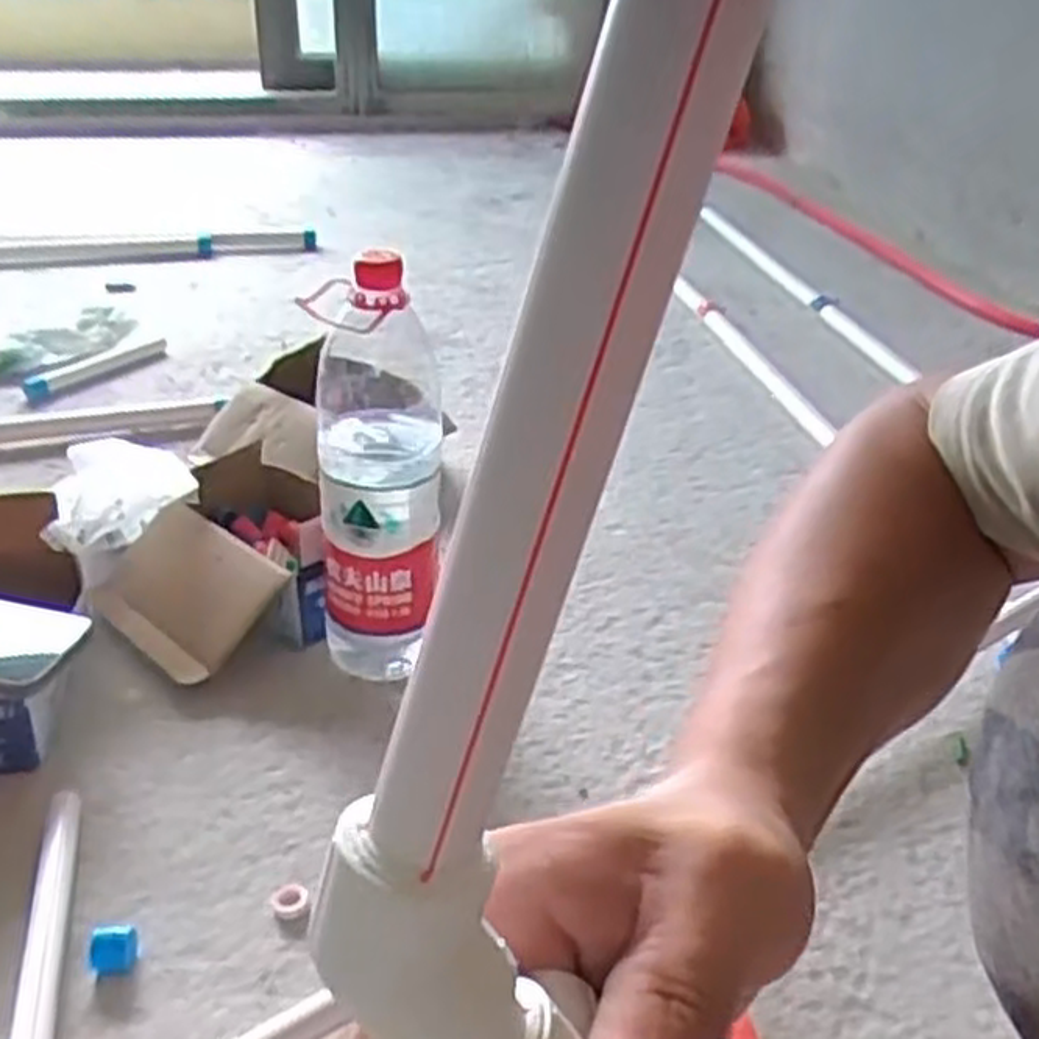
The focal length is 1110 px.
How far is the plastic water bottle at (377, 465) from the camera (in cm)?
80.2
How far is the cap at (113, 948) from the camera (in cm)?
62.8
